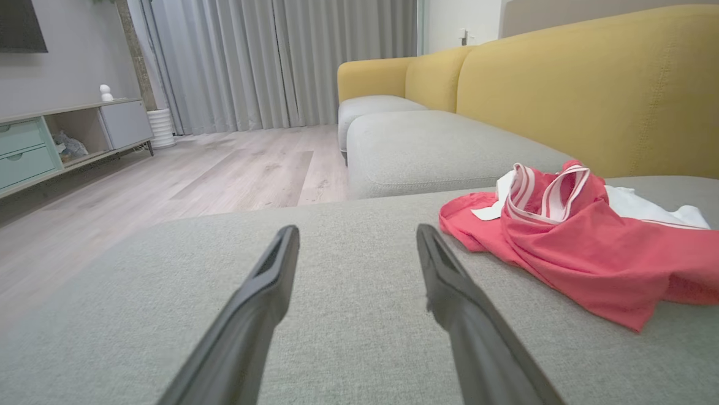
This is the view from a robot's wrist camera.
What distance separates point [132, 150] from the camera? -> roughly 9.1 ft
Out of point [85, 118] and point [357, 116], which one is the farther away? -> point [85, 118]
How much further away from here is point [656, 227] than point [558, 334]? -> roughly 0.2 ft
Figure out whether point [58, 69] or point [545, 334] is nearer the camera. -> point [545, 334]
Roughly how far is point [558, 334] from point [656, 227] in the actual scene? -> roughly 0.5 ft
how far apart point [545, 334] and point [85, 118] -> roughly 9.3 ft
